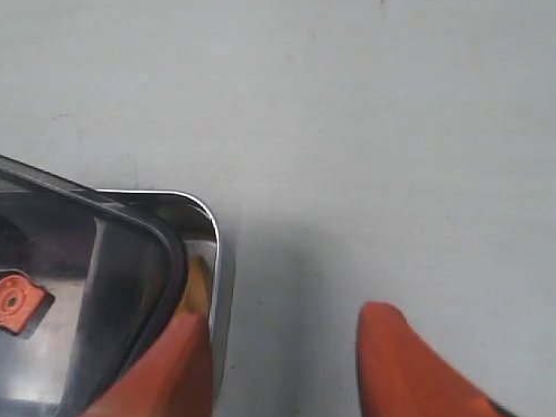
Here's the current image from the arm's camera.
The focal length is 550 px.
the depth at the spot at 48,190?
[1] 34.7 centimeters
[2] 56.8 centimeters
1
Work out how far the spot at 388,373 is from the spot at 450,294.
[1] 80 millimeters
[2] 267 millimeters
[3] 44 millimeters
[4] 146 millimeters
2
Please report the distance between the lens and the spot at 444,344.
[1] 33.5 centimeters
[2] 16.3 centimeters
1
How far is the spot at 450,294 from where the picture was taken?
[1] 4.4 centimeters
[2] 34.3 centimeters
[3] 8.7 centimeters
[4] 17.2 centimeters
2
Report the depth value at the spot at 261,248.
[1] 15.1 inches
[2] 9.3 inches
1
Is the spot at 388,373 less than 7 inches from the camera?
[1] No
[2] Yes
2
